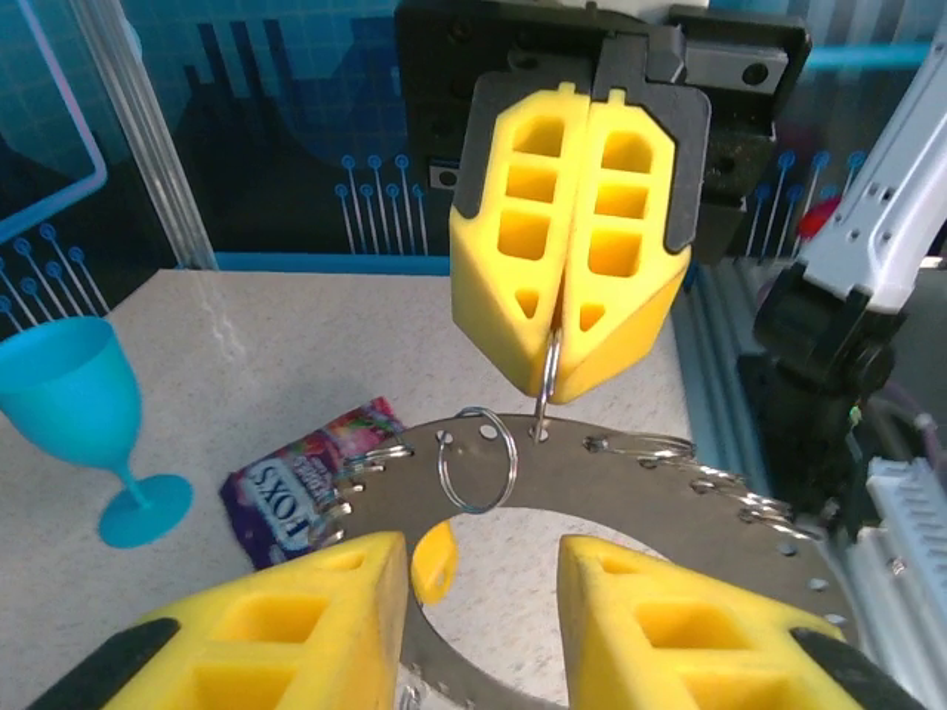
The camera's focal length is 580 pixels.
How far laterally do the gripper fingers have to travel to be aligned with the blue goblet @ column 70, row 395?
Left: 0.261 m.
how much left or right till im lined up with the purple snack packet @ column 271, row 496
Left: 0.163 m.
